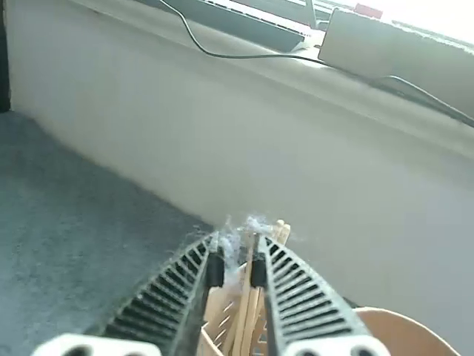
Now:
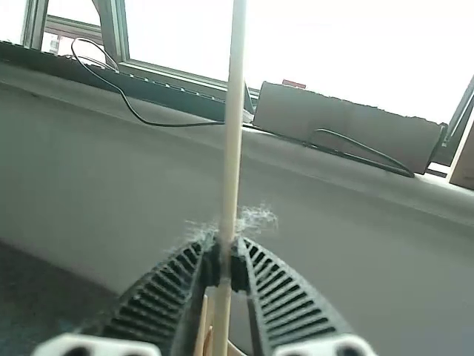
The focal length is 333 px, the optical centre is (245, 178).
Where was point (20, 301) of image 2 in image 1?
[98, 209]
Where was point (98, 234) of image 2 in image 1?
[160, 155]
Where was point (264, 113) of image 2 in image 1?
[331, 46]
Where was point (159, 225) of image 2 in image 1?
[216, 152]
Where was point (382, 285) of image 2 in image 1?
[430, 230]
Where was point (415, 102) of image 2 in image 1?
out of view
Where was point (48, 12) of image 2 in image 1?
out of view
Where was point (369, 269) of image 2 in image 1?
[420, 215]
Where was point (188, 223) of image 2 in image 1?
[243, 153]
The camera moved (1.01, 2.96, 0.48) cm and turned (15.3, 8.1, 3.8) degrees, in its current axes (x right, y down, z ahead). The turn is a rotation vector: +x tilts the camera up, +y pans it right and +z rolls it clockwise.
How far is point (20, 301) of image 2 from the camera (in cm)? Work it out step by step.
Same point in image 1: (98, 209)
Lens distortion: small
Corrected for the turn = (98, 209) rotated by (-15.3, -8.1, -3.8) degrees = (30, 323)
Shift in y = 323 - 301 = 22 px
Pixels from centre = 323 - 178 = 145 px
Depth = (focal length * move down - pixels from centre * move ahead) / shift = (333 * 2.96 - 145 * 0.48) / 22 = (985.68 - 69.6) / 22 = 916.08 / 22 = 41.6 cm
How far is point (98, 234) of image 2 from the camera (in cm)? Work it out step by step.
Same point in image 1: (160, 155)
Lens distortion: small
Corrected for the turn = (160, 155) rotated by (-15.3, -8.1, -3.8) degrees = (107, 254)
Shift in y = 254 - 234 = 20 px
Pixels from centre = 254 - 178 = 76 px
Depth = (focal length * move down - pixels from centre * move ahead) / shift = (333 * 2.96 - 76 * 0.48) / 20 = (985.68 - 36.48) / 20 = 949.2 / 20 = 47.5 cm
